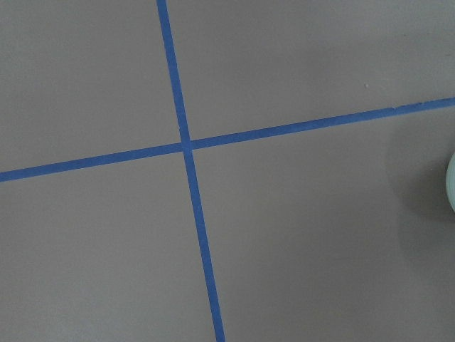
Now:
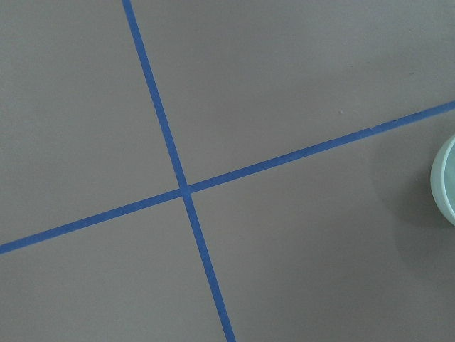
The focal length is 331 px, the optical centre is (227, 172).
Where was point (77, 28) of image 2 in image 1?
out of view
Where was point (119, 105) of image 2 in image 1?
[126, 39]
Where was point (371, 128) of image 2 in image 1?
[395, 108]
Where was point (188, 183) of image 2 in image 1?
[191, 138]
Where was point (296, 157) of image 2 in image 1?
[311, 127]
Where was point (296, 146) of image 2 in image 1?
[313, 115]
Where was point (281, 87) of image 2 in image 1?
[307, 47]
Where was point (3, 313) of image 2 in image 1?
out of view
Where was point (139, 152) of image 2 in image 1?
[142, 96]
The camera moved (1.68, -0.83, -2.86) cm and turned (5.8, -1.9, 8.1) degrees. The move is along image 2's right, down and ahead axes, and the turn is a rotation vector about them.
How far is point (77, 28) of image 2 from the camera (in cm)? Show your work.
Same point in image 1: out of view, so can't triangulate
Depth ~ 40.2 cm
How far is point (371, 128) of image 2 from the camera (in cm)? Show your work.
Same point in image 1: (395, 108)
Lens distortion: small
With the camera's turn undone = (395, 108) rotated by (-5.8, 1.9, -8.1) degrees = (397, 118)
Parallax in x = 397 - 371 = 26 px
Pixels from centre = 397 - 227 = 170 px
Depth = (focal length * move right - pixels from centre * move ahead) / parallax = (331 * 1.68 - 170 * (-2.86)) / 26 = (556.08 - (-486.2)) / 26 = 1042.28 / 26 = 40.1 cm
